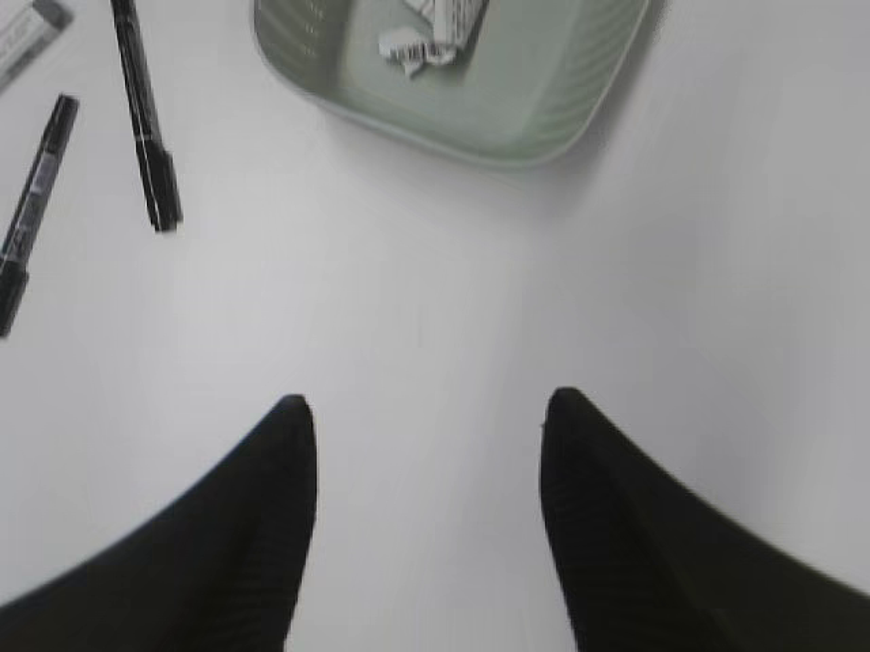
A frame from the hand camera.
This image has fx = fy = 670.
Assuming x increases rightward, does the black marker at pixel [16, 250] have a larger x-coordinate than the image's centre pixel?
Options: yes | no

no

A card covers exactly one half of the image, left or right. Which half must it be if the black pen at pixel [155, 162] is hidden?
Options: right | left

left

Should a rope on the black pen at pixel [155, 162] be pulled leftwards to centre it in the frame?
Options: no | yes

no

